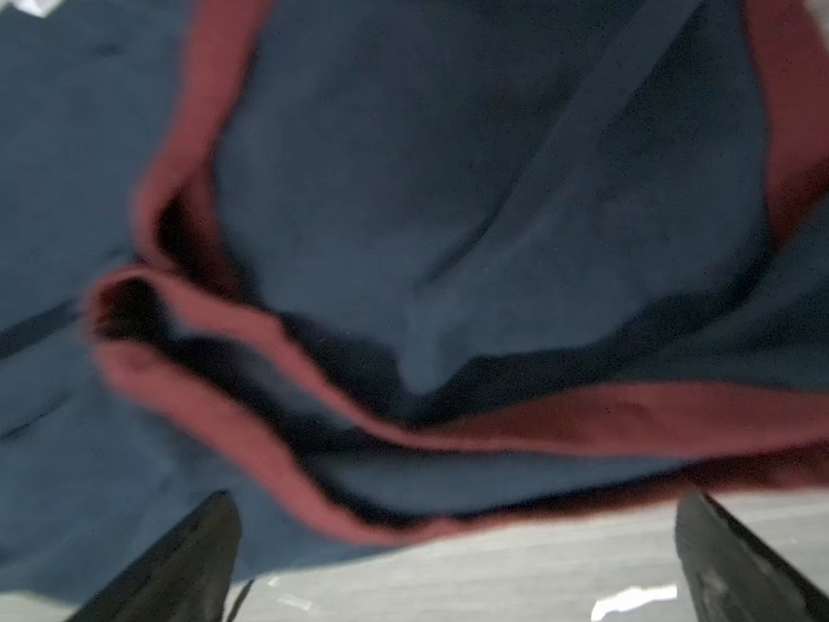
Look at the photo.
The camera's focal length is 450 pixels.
Operator: How far must the end effector travel sideways and vertically to aim directly at the cloth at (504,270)? [metres] Number only. Positive means right and down.
Robot: 0.011, -0.026
Operator: Along the approach axis only, how far from the fingertips to the cloth? [metres] Number only.
Robot: 0.049
